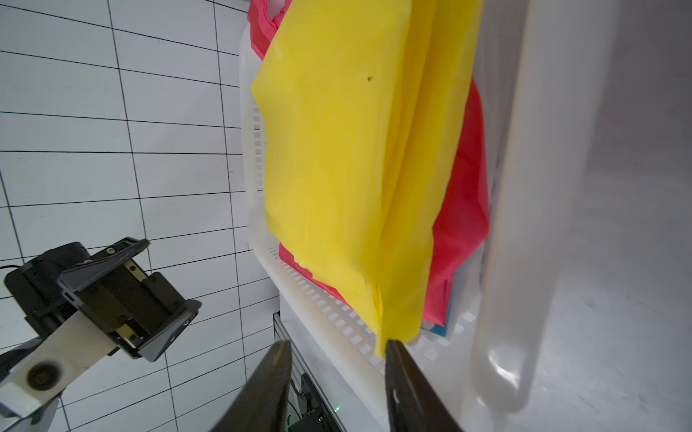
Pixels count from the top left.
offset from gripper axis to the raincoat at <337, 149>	2 mm to the left, 60 mm up
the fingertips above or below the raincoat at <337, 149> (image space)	below
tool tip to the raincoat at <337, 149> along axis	67 mm
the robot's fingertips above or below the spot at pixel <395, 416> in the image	above
